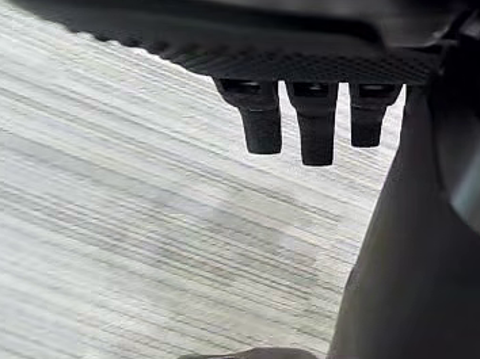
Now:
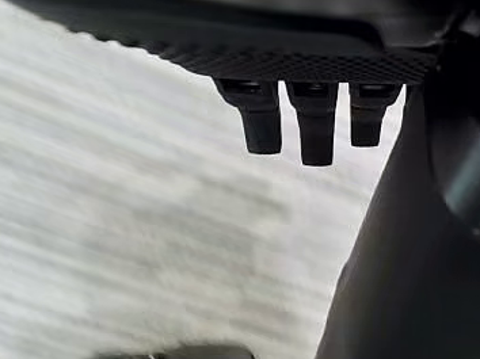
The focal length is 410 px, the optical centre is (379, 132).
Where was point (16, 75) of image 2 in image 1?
[104, 103]
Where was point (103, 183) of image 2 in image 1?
[181, 199]
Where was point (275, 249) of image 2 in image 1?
[336, 260]
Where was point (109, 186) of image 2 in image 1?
[186, 202]
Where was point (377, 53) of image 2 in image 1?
on the gripper
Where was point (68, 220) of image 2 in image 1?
[152, 233]
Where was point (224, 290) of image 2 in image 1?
[291, 299]
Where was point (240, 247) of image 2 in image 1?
[304, 257]
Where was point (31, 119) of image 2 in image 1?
[118, 143]
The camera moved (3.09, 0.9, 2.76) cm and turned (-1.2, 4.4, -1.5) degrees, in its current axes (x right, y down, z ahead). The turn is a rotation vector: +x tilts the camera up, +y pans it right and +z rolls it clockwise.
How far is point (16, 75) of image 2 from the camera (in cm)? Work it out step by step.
Match in image 1: (104, 103)
Lens distortion: small
With the camera's turn undone = (104, 103) rotated by (1.2, -4.4, 1.5) degrees = (56, 84)
Shift in x = 56 - 16 = 40 px
Pixels from centre = 56 - 379 = -323 px
Depth = (focal length · move right - pixels from centre · move ahead) / shift = (410 · 3.09 - (-323) · 2.76) / 40 = (1266.9 - (-891.48)) / 40 = 2158.38 / 40 = 54.0 cm
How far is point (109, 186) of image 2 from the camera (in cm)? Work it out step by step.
Match in image 1: (186, 202)
Lens distortion: small
With the camera's turn undone = (186, 202) rotated by (1.2, -4.4, 1.5) degrees = (145, 190)
Shift in x = 145 - 109 = 36 px
Pixels from centre = 145 - 379 = -234 px
Depth = (focal length · move right - pixels from centre · move ahead) / shift = (410 · 3.09 - (-234) · 2.76) / 36 = (1266.9 - (-645.84)) / 36 = 1912.74 / 36 = 53.1 cm
